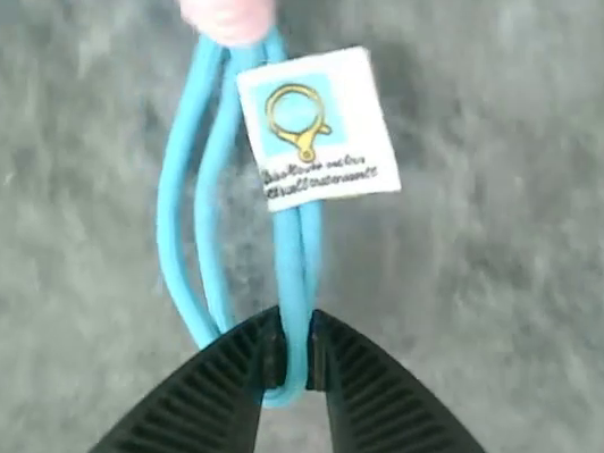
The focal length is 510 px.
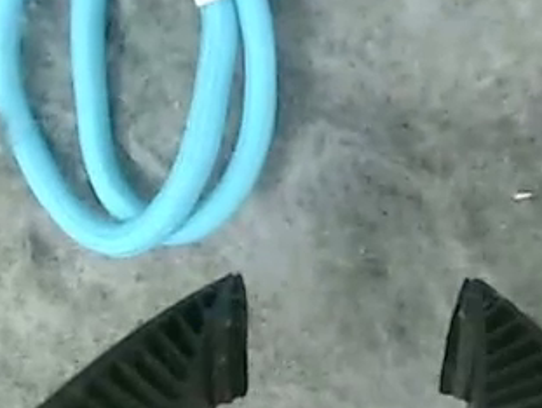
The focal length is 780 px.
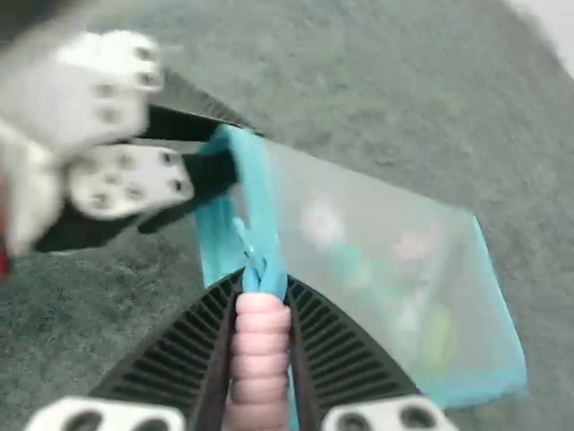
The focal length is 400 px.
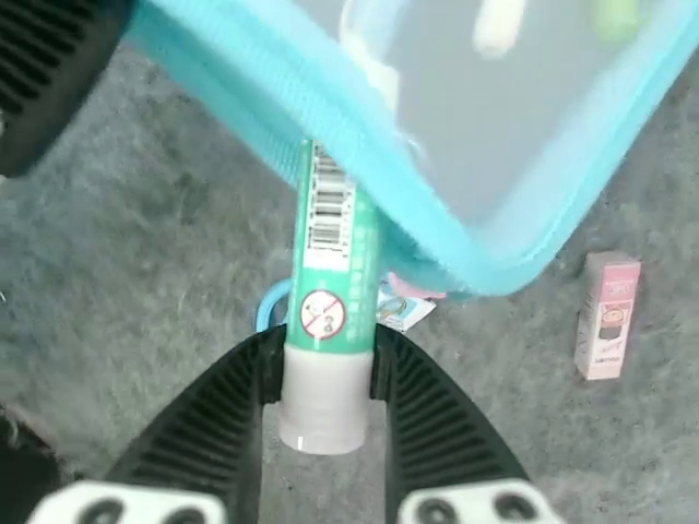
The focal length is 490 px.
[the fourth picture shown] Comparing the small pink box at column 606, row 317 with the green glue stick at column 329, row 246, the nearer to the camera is the green glue stick.
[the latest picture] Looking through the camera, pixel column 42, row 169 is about 21 centimetres away.
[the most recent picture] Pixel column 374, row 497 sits 27 centimetres from the camera.
